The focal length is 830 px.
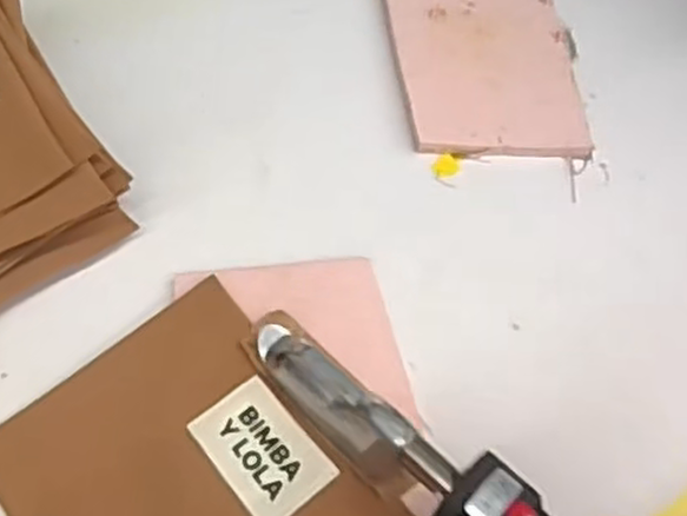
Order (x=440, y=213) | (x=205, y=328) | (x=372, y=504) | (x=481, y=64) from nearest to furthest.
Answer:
(x=372, y=504) → (x=205, y=328) → (x=440, y=213) → (x=481, y=64)

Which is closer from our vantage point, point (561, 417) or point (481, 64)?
point (561, 417)

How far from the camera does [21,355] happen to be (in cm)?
39.2

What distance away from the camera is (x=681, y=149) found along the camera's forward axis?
0.524 m

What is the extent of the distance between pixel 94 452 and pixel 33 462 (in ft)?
0.089

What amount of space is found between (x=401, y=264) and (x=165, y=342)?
5.21 inches

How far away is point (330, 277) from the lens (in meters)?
0.432

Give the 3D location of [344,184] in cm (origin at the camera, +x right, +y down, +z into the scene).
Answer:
(-0.1, -4.3, 47.4)

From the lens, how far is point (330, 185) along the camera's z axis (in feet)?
1.549

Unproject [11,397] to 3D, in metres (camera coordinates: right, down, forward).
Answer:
(-0.155, 0.065, 0.382)

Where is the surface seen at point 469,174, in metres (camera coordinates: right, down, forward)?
(0.071, -0.049, 0.487)

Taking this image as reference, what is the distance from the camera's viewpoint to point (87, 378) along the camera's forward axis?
15.41 inches

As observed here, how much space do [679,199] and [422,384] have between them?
7.89 inches

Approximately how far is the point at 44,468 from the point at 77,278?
9.5 centimetres

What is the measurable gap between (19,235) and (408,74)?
256mm

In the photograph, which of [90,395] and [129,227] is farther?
[129,227]

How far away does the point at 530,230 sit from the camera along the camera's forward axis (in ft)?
1.559

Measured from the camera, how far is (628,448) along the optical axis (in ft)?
1.373

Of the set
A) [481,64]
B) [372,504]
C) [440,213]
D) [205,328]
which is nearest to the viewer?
[372,504]

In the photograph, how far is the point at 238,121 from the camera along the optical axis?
0.484 meters

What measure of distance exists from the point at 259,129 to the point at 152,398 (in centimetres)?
17.6

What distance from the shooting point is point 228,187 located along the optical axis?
17.99 inches

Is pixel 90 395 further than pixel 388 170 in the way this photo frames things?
No
